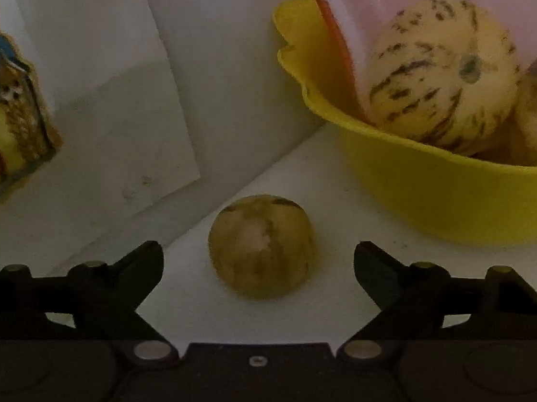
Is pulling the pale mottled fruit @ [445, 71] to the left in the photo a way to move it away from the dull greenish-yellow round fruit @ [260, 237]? No
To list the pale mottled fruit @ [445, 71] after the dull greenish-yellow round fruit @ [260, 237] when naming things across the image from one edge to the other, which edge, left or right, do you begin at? Left
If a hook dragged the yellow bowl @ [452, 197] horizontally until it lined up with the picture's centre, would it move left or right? Left
